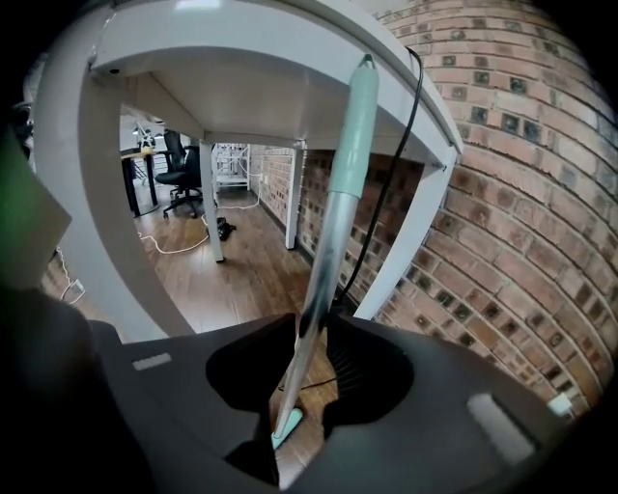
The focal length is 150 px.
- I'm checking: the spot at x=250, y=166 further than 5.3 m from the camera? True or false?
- false
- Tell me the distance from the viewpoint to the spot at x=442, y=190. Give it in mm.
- 234 mm, roughly.
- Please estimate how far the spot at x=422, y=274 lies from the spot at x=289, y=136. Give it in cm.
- Around 82.0 cm, point to point.
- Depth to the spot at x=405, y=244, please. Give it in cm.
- 32.4 cm or so.
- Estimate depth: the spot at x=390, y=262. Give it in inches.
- The camera is 14.3 in from the spot at x=390, y=262.
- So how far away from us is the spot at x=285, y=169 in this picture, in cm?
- Approximately 109.0 cm.
